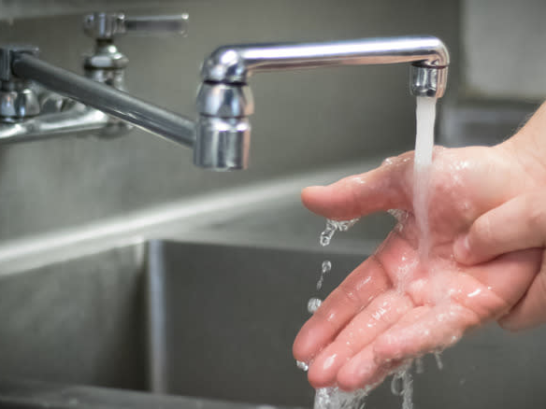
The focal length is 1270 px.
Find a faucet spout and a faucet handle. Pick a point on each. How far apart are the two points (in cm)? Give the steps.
Faucet spout: at (289, 56), depth ≈ 71.3 cm
Faucet handle: at (132, 24), depth ≈ 95.7 cm
Difference in the image plane ≈ 13.8 cm
Depth difference = 95.7 − 71.3 = 24.4 cm
Distance = √(difference in the image plane² + depth difference²) = √(13.8² + 24.4²) = 28.0 cm
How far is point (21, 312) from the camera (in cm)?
98.7
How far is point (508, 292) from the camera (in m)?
0.878
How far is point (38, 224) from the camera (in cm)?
102.0
